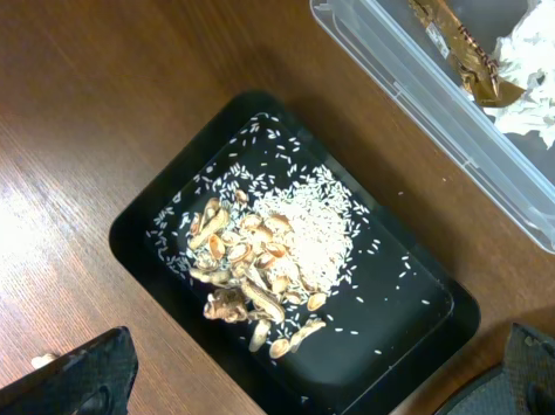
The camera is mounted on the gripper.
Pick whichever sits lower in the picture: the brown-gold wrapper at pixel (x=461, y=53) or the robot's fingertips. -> the robot's fingertips
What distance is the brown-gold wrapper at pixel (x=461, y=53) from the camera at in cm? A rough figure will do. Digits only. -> 30
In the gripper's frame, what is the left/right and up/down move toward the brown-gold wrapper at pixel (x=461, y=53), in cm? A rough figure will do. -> right by 11; up by 5
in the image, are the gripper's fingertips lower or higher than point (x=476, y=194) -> lower
